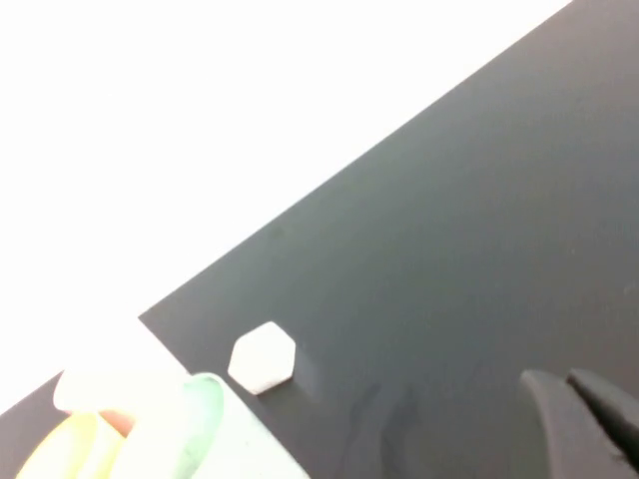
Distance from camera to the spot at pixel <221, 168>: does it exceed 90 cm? Nope
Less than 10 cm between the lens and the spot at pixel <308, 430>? Nope
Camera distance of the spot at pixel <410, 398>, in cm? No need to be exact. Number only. 29
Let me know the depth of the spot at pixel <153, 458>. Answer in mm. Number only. 310
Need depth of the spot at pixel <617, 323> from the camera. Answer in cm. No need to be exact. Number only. 25
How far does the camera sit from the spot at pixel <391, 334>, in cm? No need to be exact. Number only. 32
